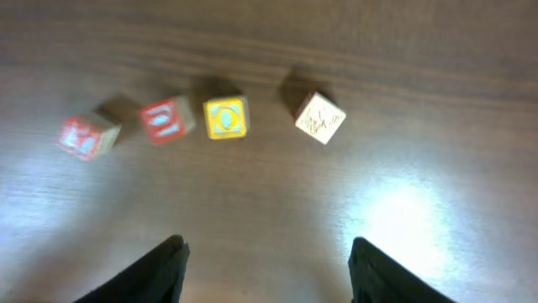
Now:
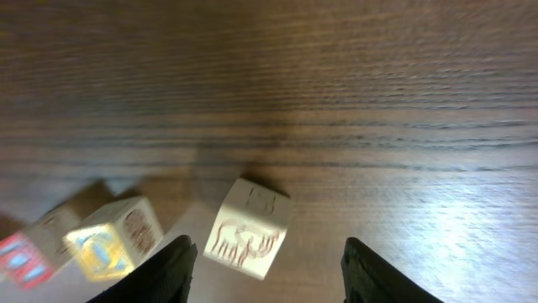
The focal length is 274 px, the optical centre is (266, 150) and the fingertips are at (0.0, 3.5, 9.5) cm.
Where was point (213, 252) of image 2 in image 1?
[301, 124]
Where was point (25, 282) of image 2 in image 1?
[160, 137]
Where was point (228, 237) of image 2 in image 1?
[312, 115]
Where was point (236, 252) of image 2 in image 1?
[315, 124]
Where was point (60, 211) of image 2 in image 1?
[179, 98]
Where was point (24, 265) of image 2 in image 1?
[164, 124]
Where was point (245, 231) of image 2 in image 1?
[324, 111]
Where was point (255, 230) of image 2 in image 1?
[329, 111]
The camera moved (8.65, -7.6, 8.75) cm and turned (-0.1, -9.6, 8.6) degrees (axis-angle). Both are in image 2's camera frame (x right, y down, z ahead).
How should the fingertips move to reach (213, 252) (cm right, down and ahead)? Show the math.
Same point in image 1: (301, 124)
Lens distortion: small
With the camera's turn undone = (301, 124) rotated by (0.1, 9.6, -8.6) degrees = (344, 114)
Disparity in y = 114 - 252 = -138 px
Pixels from centre = 114 - 150 = -36 px
Depth = (focal length * move down - pixels from centre * move ahead) / disparity = (274 * (-7.6) - (-36) * 8.75) / (-138) = (-2082.4 - (-315)) / (-138) = -1767.4 / (-138) = 12.8 cm
Right of the camera = (x - centre x) * depth / focal length = (213 - 266) * 12.8 / 274 = -2.5 cm
Down from the camera = (y - centre y) * depth / focal length = (252 - 150) * 12.8 / 274 = 4.8 cm
From the fingertips = (right, down, depth) - fingertips = (-2.5, 4.8, 12.8) - (0.0, 3.5, 9.5) = (-2.5, 1.3, 3.3) cm
Would the fingertips close on that exact spot? no
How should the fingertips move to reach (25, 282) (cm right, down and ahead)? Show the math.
Same point in image 1: (160, 137)
Lens distortion: small
With the camera's turn undone = (160, 137) rotated by (0.1, 9.6, -8.6) degrees = (209, 149)
Disparity in x = 209 - 25 = 184 px
Pixels from centre = 209 - 266 = -57 px
Depth = (focal length * move right - pixels from centre * move ahead) / disparity = (274 * 8.65 - (-57) * 8.75) / 184 = (2370.1 - (-498.75)) / 184 = 2868.85 / 184 = 15.6 cm
Right of the camera ≈ -13.9 cm
Down from the camera ≈ 7.6 cm
From the fingertips = (right, down, depth) - fingertips = (-13.9, 7.6, 15.6) - (0.0, 3.5, 9.5) = (-13.9, 4.1, 6.1) cm
Would the fingertips close on that exact spot? no
